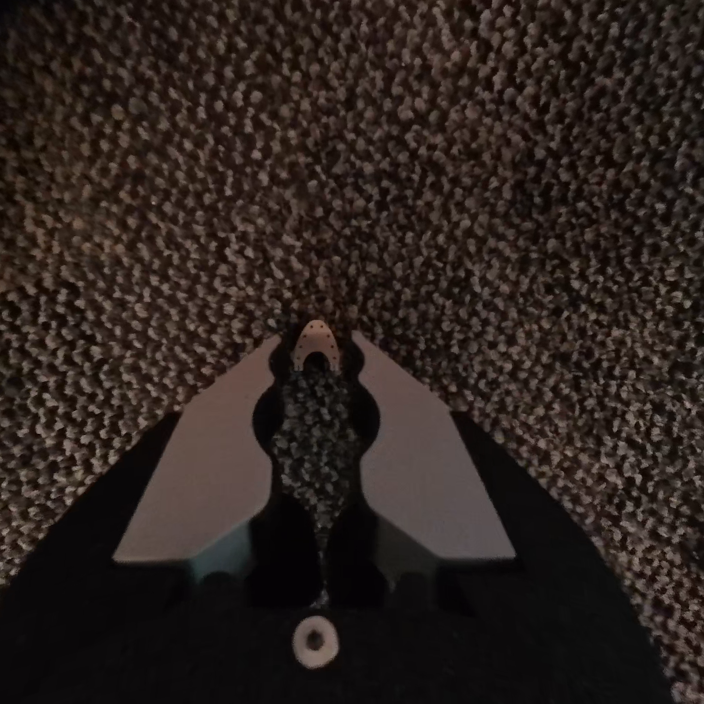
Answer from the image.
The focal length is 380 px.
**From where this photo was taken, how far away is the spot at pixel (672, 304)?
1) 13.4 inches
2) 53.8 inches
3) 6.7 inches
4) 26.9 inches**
3)

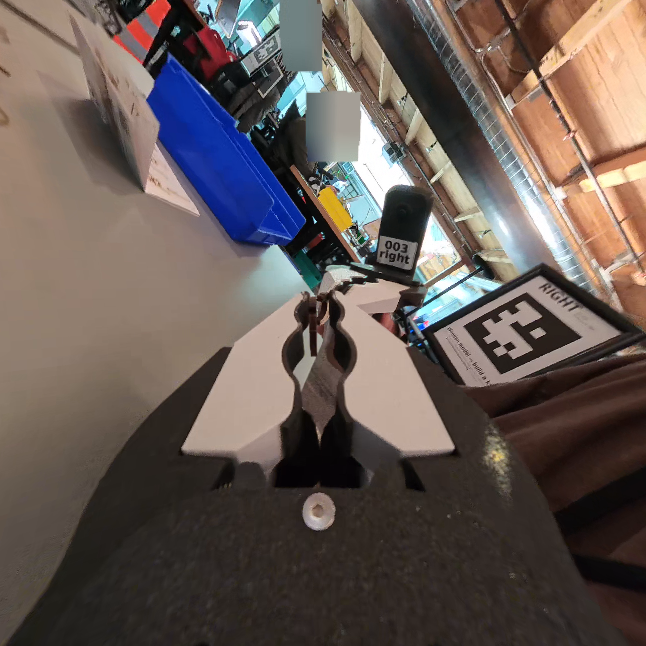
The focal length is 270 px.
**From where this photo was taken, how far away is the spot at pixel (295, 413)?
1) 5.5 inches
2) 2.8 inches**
2)

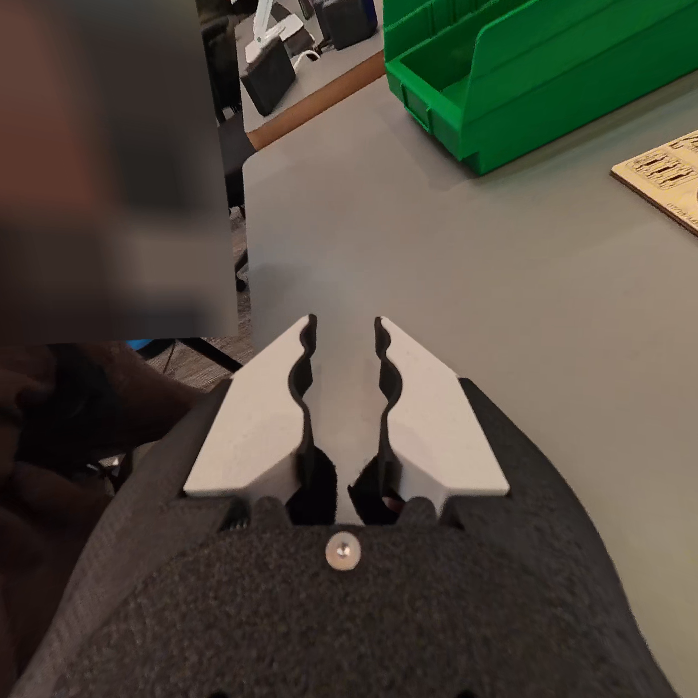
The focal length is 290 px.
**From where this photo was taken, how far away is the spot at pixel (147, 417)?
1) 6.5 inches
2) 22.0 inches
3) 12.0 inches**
3)

